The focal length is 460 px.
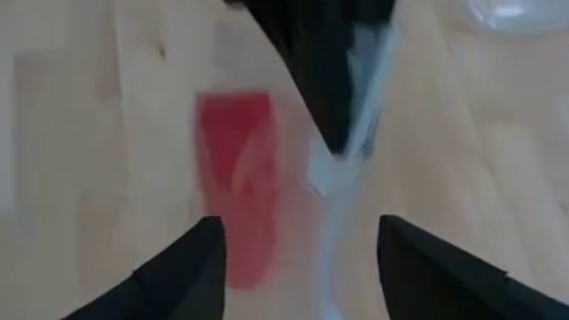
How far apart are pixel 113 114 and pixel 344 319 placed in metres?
0.24

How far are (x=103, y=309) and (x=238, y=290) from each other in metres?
0.29

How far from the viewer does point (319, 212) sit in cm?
37.1

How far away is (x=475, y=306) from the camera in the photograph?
6.8 centimetres

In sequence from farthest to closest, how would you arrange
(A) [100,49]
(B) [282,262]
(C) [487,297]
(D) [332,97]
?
(A) [100,49] > (B) [282,262] > (D) [332,97] > (C) [487,297]

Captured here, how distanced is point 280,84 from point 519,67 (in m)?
0.23

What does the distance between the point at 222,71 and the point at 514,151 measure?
0.874 feet

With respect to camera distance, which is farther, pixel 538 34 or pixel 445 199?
pixel 538 34

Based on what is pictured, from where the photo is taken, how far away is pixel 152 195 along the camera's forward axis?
35.4cm

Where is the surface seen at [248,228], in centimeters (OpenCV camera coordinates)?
(-2.9, 5.3, 35.8)

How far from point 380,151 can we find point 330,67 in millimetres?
264

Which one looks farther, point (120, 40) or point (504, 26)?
point (504, 26)

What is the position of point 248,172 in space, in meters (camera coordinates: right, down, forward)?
(-0.030, 0.010, 0.373)

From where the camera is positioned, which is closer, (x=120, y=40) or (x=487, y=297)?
(x=487, y=297)

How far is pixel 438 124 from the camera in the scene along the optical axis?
16.39 inches

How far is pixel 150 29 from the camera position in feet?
1.33

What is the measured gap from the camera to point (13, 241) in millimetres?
326

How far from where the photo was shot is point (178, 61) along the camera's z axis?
1.305 ft

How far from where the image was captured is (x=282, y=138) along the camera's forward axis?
38.8cm

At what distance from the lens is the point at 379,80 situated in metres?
0.15

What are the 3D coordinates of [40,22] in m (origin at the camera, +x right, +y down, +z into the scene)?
(-0.214, -0.121, 0.390)

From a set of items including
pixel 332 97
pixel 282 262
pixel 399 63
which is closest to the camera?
pixel 332 97

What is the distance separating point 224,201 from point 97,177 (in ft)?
0.33
